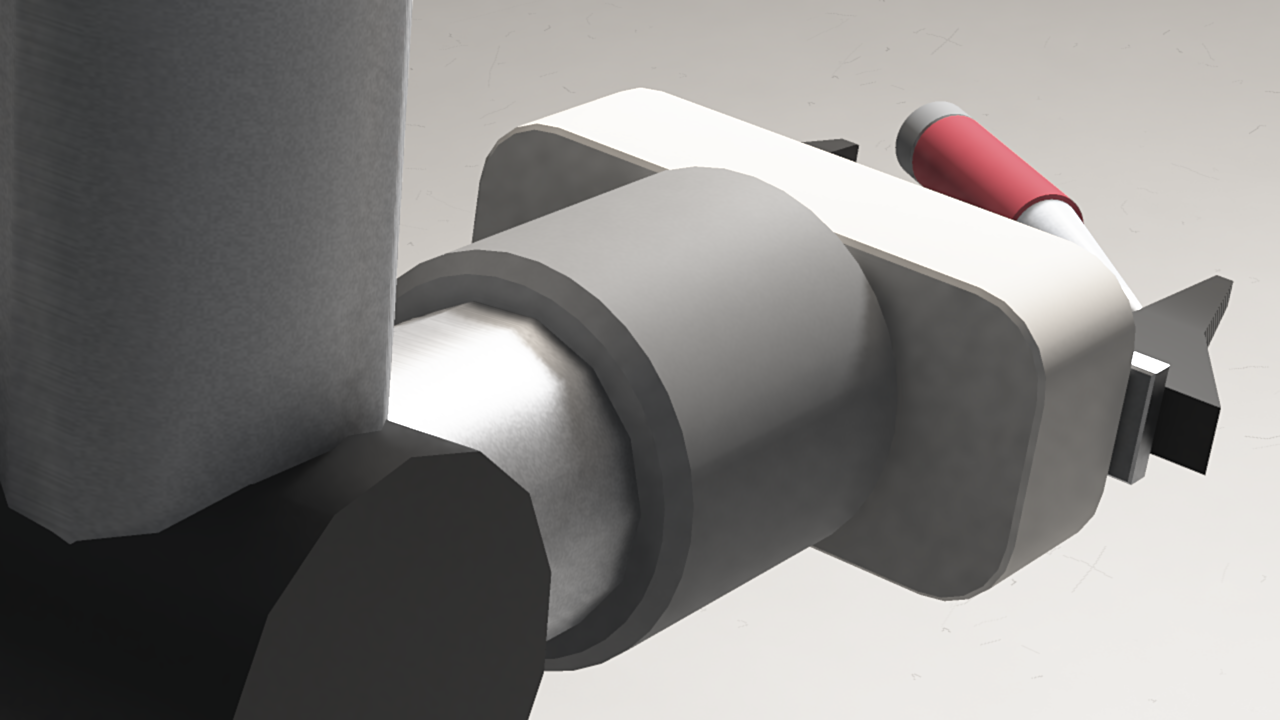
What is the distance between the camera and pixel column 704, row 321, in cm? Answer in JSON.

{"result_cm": 49.5}

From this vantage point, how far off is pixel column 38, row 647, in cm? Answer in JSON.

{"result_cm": 41.4}

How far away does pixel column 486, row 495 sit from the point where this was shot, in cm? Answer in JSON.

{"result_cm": 43.2}

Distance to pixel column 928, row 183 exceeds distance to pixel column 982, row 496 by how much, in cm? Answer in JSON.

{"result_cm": 12.0}

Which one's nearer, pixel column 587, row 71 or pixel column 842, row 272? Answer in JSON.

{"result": "pixel column 842, row 272"}

